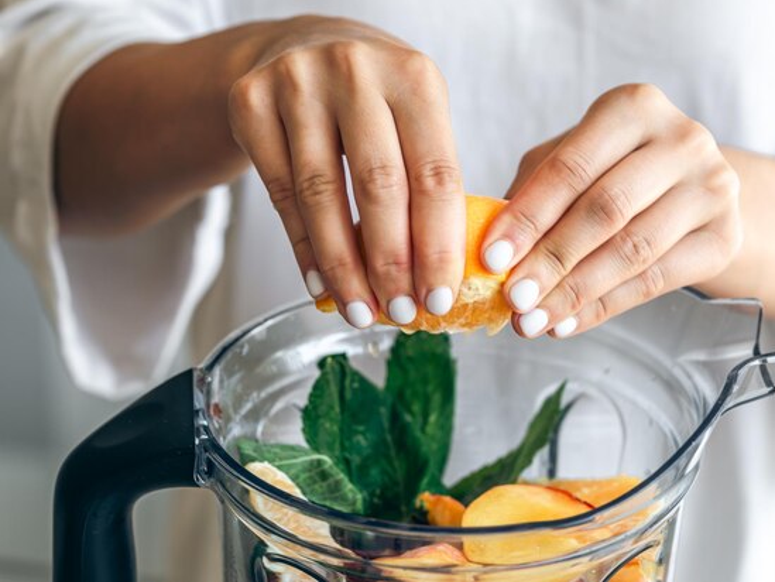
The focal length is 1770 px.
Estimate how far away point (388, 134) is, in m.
0.625
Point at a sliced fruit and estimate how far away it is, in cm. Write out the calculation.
Pixel: (473, 286)
Endpoints: (427, 331), (506, 202)
Apparent size = sqrt((506 - 427)^2 + (331 - 202)^2) = 151 px
True size ≈ 5.3 cm
Distance = focal length * true size / apparent size = 1770 * 5.3 / 151 = 62.1 cm
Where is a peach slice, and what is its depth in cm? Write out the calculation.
Pixel: (524, 513)
Endpoints: (463, 526), (609, 531)
Apparent size = sqrt((609 - 463)^2 + (531 - 526)^2) = 146 px
True size ≈ 4.9 cm
Distance = focal length * true size / apparent size = 1770 * 4.9 / 146 = 59.4 cm
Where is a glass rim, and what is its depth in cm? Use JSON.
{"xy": [479, 530], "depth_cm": 54.3}
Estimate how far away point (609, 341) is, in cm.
69.9
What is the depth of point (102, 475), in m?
0.603
